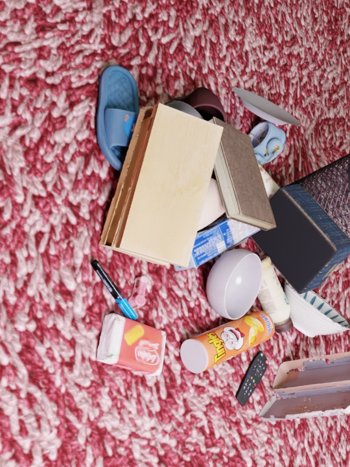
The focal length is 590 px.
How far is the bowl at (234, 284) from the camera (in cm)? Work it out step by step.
Endpoints: (233, 249), (233, 319)
Physical span ≈ 13.6 cm
Apparent span = 319 - 249 = 70 px
Depth = focal length * physical span / apparent span = 590 * 13.6 / 70 = 114.6 cm
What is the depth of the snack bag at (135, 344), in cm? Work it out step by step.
Endpoints: (99, 337), (164, 355)
Physical span ≈ 11.0 cm
Apparent span = sqrt((164 - 99)^2 + (355 - 337)^2) = 67 px
Depth = focal length * physical span / apparent span = 590 * 11.0 / 67 = 96.9 cm
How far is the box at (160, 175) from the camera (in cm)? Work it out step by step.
Endpoints: (185, 113), (141, 259)
Physical span ≈ 25.6 cm
Apparent span = sqrt((185 - 141)^2 + (259 - 113)^2) = 152 px
Depth = focal length * physical span / apparent span = 590 * 25.6 / 152 = 99.4 cm
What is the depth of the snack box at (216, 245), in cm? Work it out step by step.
Endpoints: (175, 270), (253, 226)
Physical span ≈ 17.4 cm
Apparent span = sqrt((253 - 175)^2 + (270 - 226)^2) = 90 px
Depth = focal length * physical span / apparent span = 590 * 17.4 / 90 = 114.1 cm
